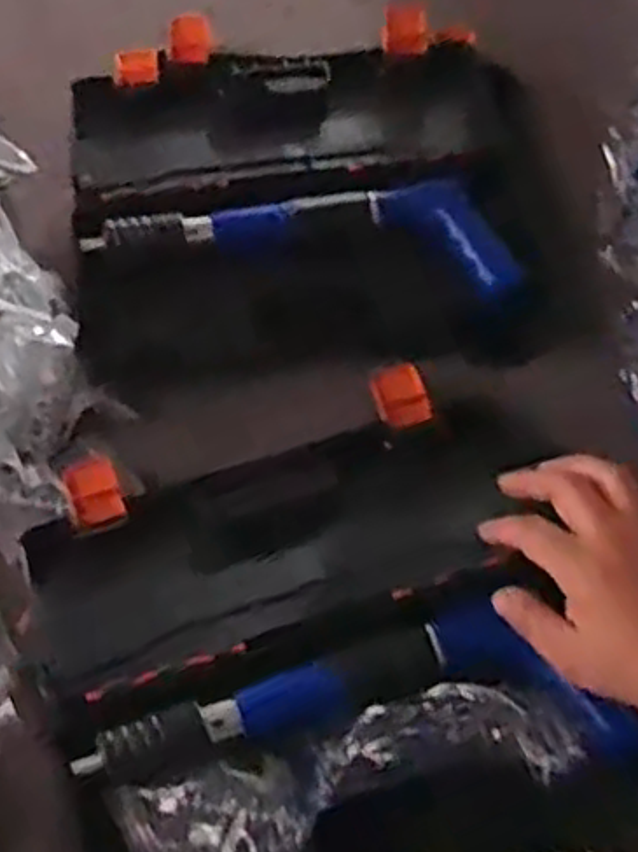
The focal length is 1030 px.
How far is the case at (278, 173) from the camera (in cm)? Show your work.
Edge pixels: (73, 200), (543, 200)
True span ≈ 37.9 cm
Span in the image = 543 − 73 = 470 px
Depth = focal length × true span ÷ span in the image = 1030 × 37.9 ÷ 470 = 83.1 cm
